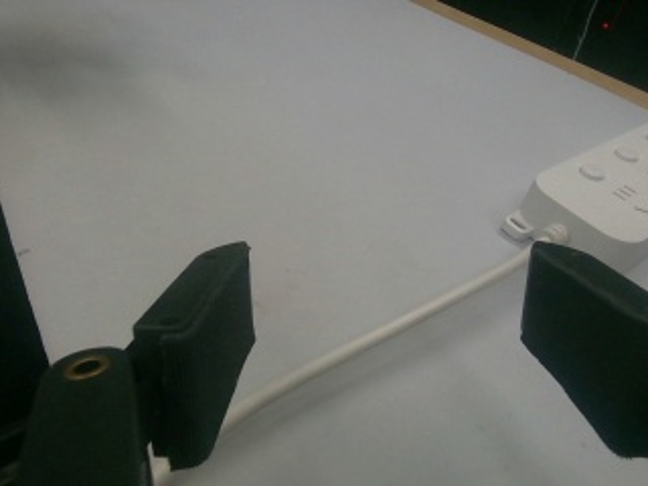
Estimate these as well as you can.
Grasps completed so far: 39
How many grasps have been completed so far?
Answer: 39 grasps.
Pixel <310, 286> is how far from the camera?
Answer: Around 22.3 cm.
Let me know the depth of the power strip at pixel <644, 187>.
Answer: Around 25.2 cm.
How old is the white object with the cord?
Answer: I can't tell its age from the photo.
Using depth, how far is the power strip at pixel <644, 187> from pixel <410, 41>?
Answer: Around 31.1 cm.
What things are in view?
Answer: A white power strip with its cord, a pale tabletop and dark gripper fingers.
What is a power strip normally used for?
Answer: Plugging in several electrical devices.
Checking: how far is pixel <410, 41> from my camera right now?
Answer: Around 48.0 cm.
